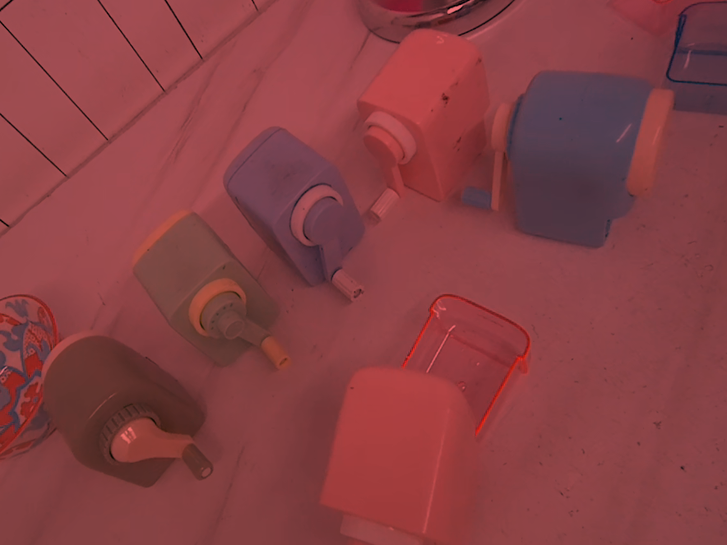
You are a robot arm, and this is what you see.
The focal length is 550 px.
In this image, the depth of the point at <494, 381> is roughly 12.4 inches.
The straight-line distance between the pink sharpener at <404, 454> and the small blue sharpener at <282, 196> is 6.0 inches.
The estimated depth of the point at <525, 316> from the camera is 12.9 inches.
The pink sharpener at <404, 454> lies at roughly 9.1 inches from the camera.
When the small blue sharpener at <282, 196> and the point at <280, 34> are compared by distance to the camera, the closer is the small blue sharpener at <282, 196>.
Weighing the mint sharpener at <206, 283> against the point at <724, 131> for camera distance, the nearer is the mint sharpener at <206, 283>.
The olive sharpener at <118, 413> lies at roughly 11.1 inches from the camera.
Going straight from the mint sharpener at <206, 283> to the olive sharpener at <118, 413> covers 3.2 inches.
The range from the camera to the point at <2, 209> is 20.2 inches.
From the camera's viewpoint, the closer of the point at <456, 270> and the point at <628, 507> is the point at <628, 507>.
